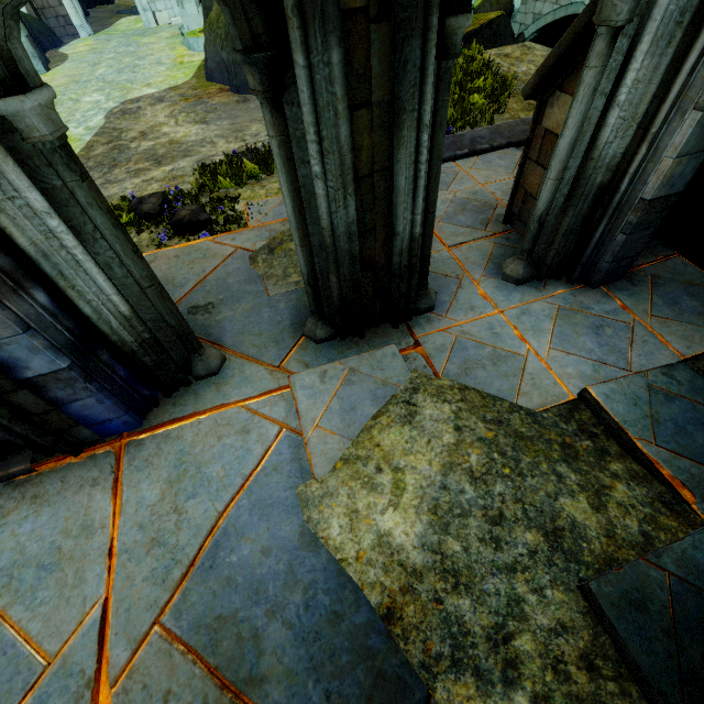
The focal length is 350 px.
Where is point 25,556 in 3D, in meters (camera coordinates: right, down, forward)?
(-2.28, 1.43, 2.46)

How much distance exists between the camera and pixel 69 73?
496 inches

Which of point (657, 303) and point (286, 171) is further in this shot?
point (657, 303)

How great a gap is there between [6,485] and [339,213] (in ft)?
11.0

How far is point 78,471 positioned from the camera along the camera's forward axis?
282 cm

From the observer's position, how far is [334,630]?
81.8 inches

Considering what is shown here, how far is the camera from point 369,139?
216 centimetres

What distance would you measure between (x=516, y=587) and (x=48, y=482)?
3.41m

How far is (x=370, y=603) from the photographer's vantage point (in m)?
2.14

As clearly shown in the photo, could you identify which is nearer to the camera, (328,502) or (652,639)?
(652,639)

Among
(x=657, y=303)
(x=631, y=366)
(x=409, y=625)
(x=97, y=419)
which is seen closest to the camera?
(x=409, y=625)

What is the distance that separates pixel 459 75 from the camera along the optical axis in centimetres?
678

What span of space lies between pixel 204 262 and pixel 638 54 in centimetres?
432

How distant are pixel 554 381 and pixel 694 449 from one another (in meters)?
0.96

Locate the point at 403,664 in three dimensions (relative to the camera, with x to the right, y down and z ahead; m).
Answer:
(0.29, 1.75, 1.96)

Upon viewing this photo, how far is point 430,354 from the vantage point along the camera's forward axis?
3271 millimetres

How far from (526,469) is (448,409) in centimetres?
66

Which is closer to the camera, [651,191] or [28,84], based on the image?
[28,84]

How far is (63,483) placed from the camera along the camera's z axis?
2.77 m

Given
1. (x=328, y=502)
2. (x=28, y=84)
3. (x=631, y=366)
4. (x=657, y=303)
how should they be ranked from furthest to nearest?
(x=657, y=303) > (x=631, y=366) > (x=328, y=502) > (x=28, y=84)

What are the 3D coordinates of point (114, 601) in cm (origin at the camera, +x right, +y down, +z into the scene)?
(-152, 160, 226)

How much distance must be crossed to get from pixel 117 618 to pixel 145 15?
79.9 ft

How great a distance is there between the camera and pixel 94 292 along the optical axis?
2.29m
